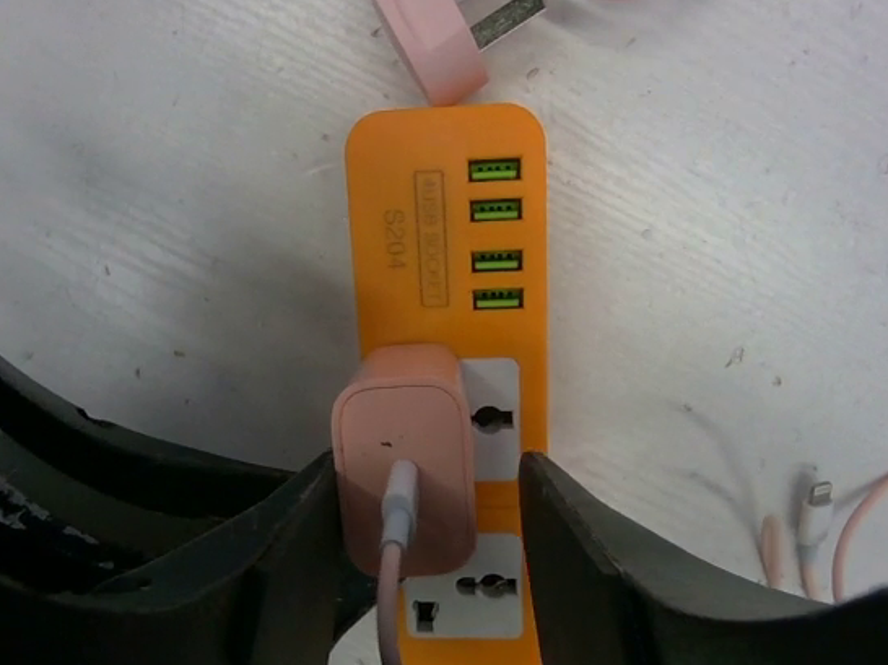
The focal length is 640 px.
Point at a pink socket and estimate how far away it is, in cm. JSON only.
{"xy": [431, 34], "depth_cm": 14.2}
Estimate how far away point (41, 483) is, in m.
0.095
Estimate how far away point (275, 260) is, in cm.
19.2
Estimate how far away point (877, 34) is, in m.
0.167
